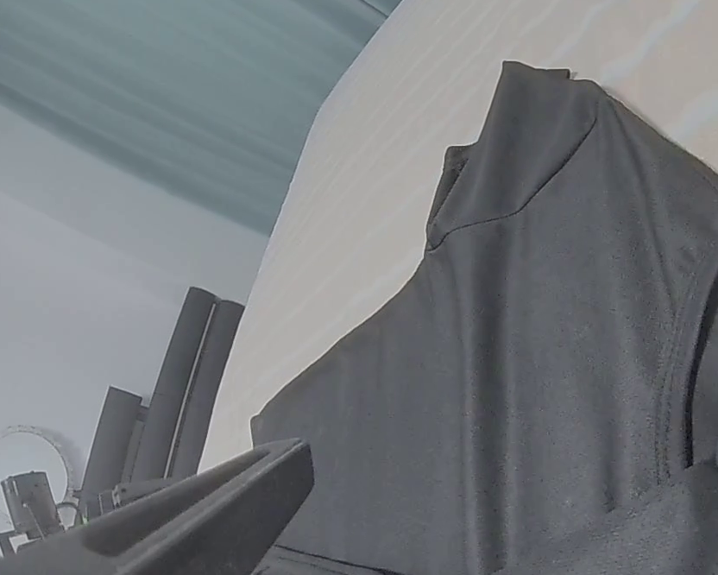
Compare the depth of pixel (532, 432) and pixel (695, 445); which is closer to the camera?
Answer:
Pixel (695, 445).
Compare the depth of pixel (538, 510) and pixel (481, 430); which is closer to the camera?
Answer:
Pixel (538, 510).
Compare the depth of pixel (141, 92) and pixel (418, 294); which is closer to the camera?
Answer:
Pixel (418, 294).
